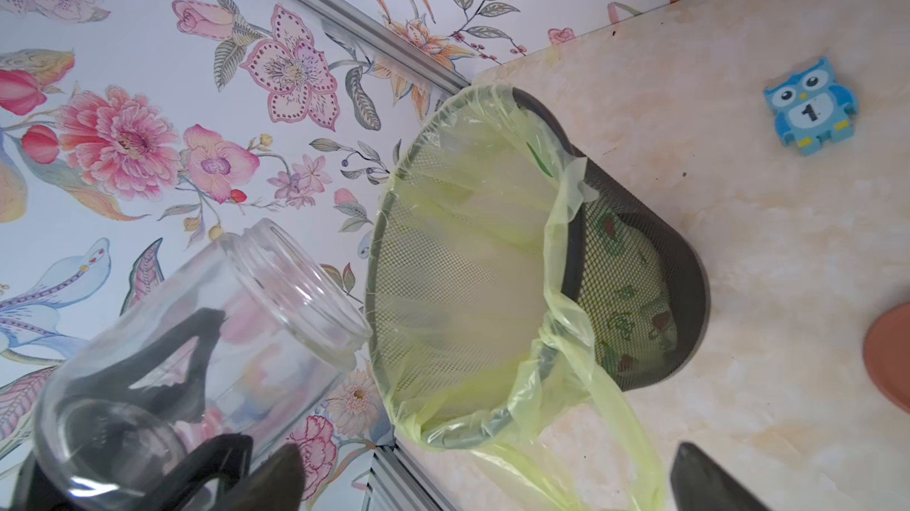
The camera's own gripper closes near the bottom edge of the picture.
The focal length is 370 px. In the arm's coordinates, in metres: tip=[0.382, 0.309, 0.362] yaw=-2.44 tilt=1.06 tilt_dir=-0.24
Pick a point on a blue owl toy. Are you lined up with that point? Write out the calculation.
Blue owl toy: at (809, 106)
Where the gripper would land if it went straight down: (782, 418)
Offset right in the image ≈ 0.072 m
Offset up in the image ≈ 0.242 m
Image right, in the arm's axes = (cos(yaw), sin(yaw)) = (cos(-2.44), sin(-2.44)) = (-0.764, -0.645)
Image up, in the arm's axes = (-sin(yaw), cos(yaw)) = (0.645, -0.764)
Move = offset right · image right + offset up · image up = 0.072 · (-0.764, -0.645) + 0.242 · (0.645, -0.764) = (0.101, -0.231) m
New position = tip + move = (0.382, 0.309) + (0.101, -0.231) = (0.483, 0.078) m
Distance to move = √(0.101² + (-0.231)²) = 0.252 m
Lined up (within 0.02 m)? 0.252 ≥ 0.02, so no
